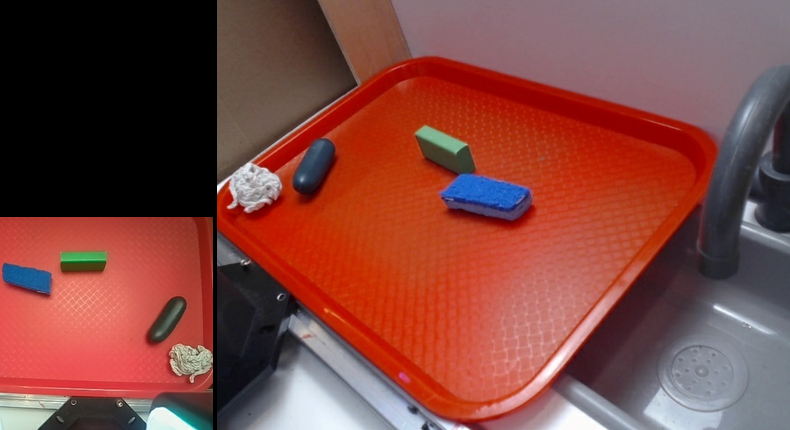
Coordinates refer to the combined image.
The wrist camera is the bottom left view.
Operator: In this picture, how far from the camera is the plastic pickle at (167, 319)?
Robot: About 28 cm.
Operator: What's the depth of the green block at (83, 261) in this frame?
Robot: About 27 cm.
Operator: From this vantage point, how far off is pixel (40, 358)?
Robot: About 26 cm.
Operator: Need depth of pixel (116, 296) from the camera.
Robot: About 30 cm.
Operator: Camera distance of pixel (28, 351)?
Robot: About 26 cm.
